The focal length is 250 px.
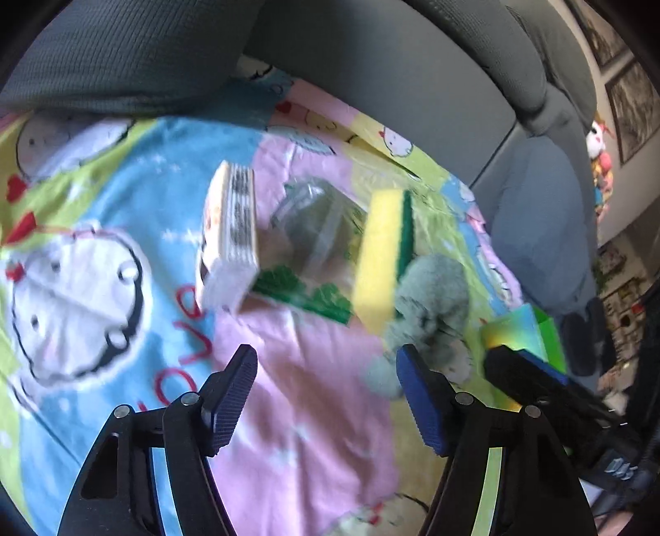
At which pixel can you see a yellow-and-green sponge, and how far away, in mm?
(384, 252), 141 mm

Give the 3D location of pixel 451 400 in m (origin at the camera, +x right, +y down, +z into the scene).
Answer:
(0.041, 0.039, 0.071)

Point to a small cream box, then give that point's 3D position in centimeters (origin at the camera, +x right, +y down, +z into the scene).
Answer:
(231, 239), at (-4.1, -1.8, 10.3)

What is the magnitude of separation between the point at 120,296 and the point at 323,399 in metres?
0.132

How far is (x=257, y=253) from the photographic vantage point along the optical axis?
0.107 meters

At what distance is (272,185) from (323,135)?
215mm

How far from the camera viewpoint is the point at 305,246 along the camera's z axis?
5.57 inches

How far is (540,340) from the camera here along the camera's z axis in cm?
19.1

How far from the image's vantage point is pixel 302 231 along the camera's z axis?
14.2 cm

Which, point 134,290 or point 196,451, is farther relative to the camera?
point 134,290

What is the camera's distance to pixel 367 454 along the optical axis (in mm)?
132

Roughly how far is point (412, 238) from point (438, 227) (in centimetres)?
24.3

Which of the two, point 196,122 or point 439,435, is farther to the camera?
point 196,122

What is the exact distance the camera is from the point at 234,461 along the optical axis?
0.099 metres

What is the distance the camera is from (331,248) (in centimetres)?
14.6

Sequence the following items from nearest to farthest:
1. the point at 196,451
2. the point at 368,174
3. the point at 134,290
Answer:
the point at 196,451 < the point at 134,290 < the point at 368,174

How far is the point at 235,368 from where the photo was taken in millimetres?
91

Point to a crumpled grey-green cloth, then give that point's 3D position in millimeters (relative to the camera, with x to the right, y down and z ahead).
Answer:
[429, 313], at (50, 16, 117)

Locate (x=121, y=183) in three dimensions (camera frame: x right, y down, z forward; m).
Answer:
(-0.157, -0.075, 0.137)

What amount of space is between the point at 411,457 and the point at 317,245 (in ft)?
0.524
